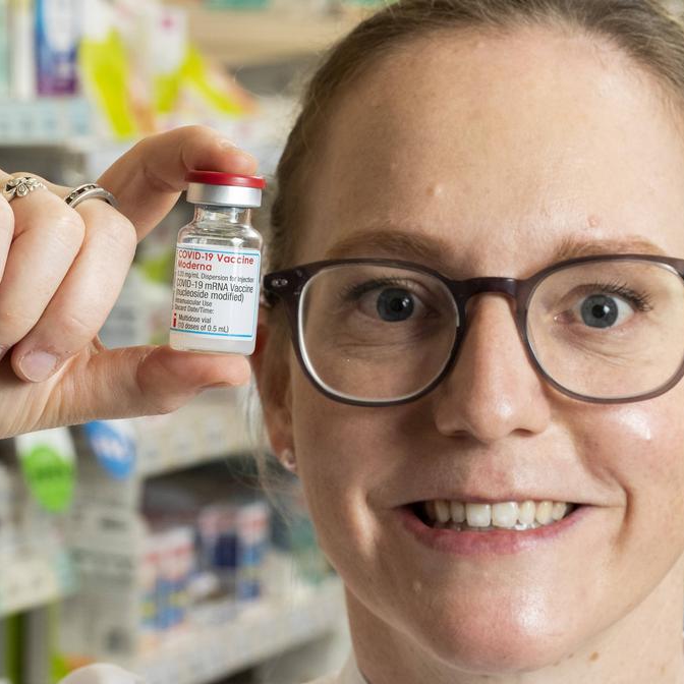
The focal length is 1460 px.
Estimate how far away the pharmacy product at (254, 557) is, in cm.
314.8
